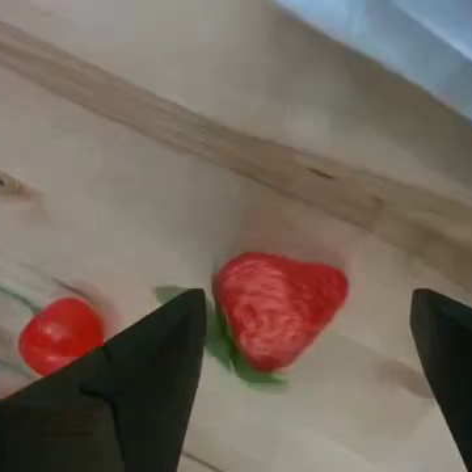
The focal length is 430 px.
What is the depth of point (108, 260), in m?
0.14
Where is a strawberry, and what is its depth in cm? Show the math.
Location: (274, 308)
Edges: (236, 257), (316, 337)
Span in pixels = √((316 - 236)² + (337 - 257)²) = 113 px
Real span ≈ 3.0 cm
Distance from the camera = focal length × real span / span in pixels = 430 × 3.0 / 113 = 11.4 cm
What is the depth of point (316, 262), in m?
0.13
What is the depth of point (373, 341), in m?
0.13
